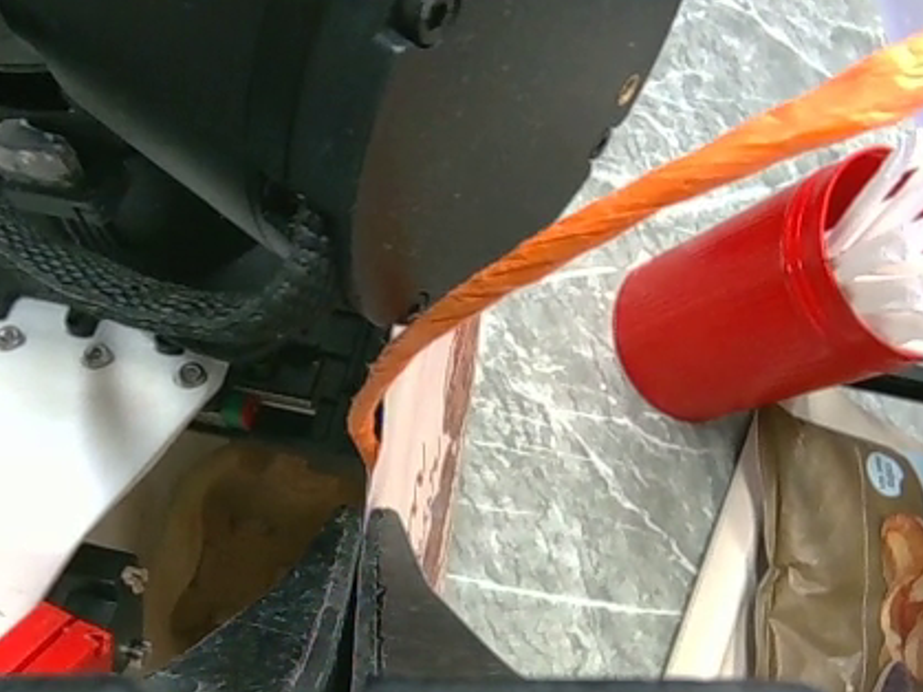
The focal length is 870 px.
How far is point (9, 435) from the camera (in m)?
0.16
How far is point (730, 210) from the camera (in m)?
0.57
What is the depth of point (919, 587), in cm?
47.5
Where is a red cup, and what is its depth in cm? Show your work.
Position in the image: (734, 325)
Endpoints: (742, 215), (791, 396)
Size in pixels = sqrt((791 - 742)^2 + (396 - 215)^2) = 188 px
Physical size: about 9.7 cm
Distance = focal length * physical size / size in pixels = 870 * 9.7 / 188 = 44.9 cm
